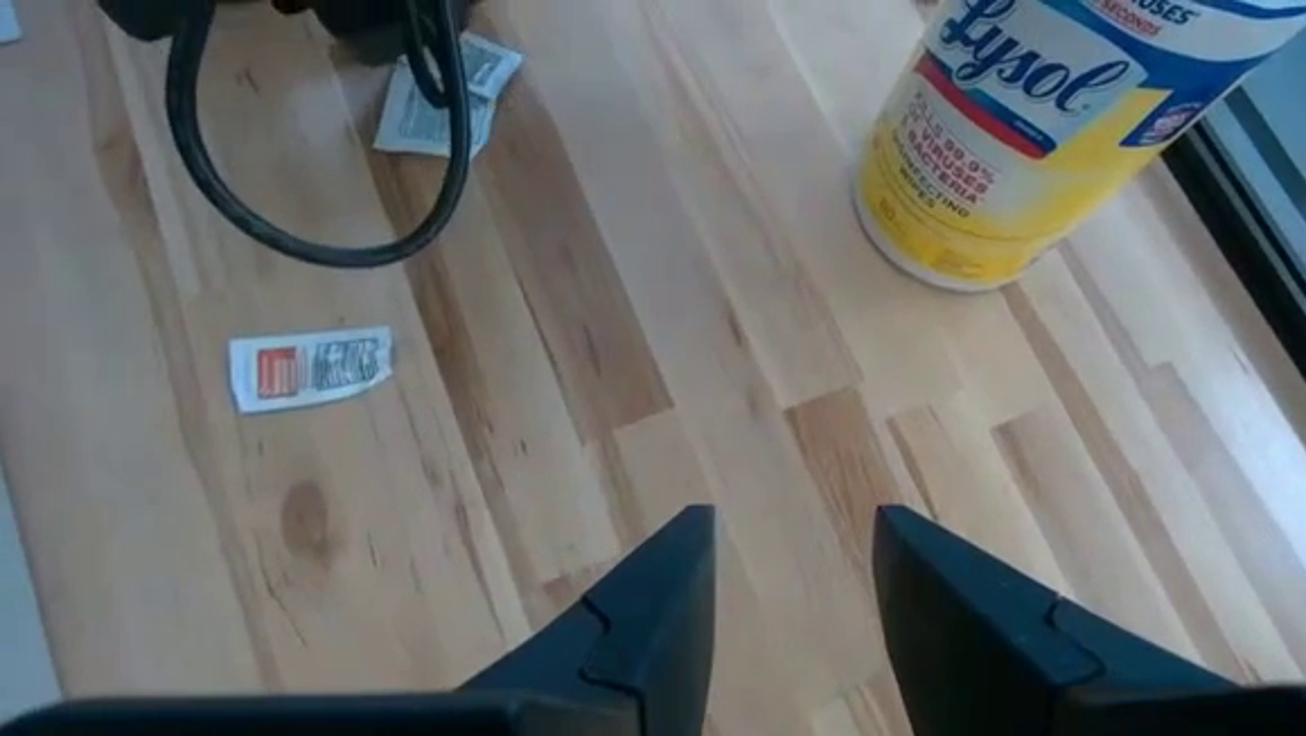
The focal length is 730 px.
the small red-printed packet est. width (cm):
3
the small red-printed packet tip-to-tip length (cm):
6
